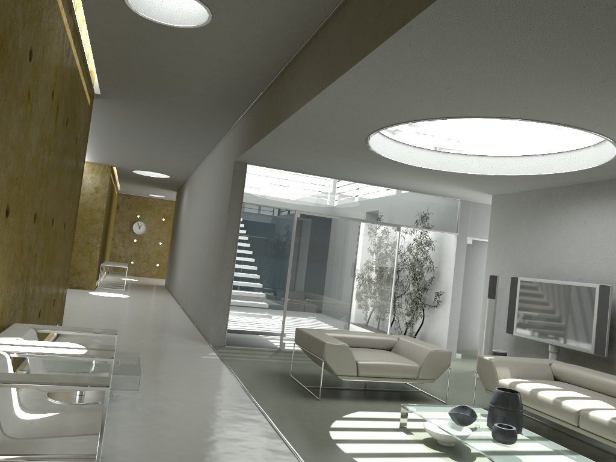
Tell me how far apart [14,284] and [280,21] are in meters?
2.89

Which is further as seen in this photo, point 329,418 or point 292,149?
point 292,149

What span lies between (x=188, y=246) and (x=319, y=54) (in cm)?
879

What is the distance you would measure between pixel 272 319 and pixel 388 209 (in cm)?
256

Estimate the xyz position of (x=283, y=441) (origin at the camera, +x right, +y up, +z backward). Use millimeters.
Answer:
(-186, -1564, -3969)

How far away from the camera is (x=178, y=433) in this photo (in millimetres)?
3887

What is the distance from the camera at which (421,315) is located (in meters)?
9.44

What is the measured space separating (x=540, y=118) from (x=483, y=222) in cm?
510

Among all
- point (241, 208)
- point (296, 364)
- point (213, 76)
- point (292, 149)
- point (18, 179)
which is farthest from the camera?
point (241, 208)

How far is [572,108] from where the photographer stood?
397 centimetres

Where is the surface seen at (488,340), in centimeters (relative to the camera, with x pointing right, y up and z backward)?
(254, -155, -752)

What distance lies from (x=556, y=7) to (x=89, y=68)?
18.3 feet

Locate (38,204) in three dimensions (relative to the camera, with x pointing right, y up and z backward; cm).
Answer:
(-219, 21, -435)

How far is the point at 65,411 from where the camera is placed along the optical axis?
2.97 metres

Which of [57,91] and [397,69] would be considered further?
[57,91]

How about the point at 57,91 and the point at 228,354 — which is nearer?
the point at 57,91

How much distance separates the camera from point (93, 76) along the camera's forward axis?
7066 mm

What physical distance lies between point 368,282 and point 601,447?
166 inches

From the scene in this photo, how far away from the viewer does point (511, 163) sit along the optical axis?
658 cm

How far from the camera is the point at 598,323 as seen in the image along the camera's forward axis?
19.2 ft

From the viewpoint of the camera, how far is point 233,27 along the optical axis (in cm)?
465

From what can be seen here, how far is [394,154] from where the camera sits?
255 inches

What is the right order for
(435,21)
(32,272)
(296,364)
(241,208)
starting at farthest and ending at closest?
(241,208) → (296,364) → (32,272) → (435,21)
